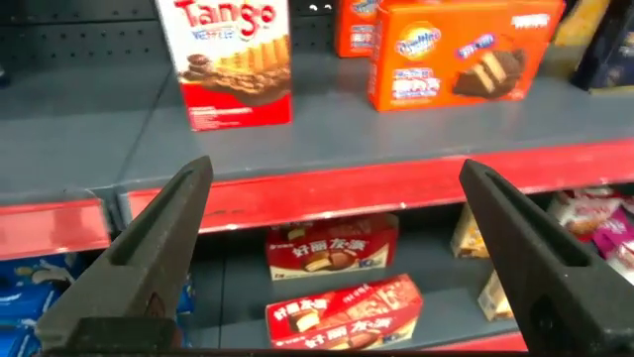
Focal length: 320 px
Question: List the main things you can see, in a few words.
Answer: Snack boxes, snack packets, grey shelves, gripper fingers

Question: How far is it from the spot at [108, 132] over to the orange cake box located at [456, 55]? I need it in inches.
Answer: roughly 13.9 inches

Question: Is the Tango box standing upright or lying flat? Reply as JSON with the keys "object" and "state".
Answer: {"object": "Tango box", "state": "upright"}

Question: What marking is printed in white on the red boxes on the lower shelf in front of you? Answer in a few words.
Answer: Chinese characters

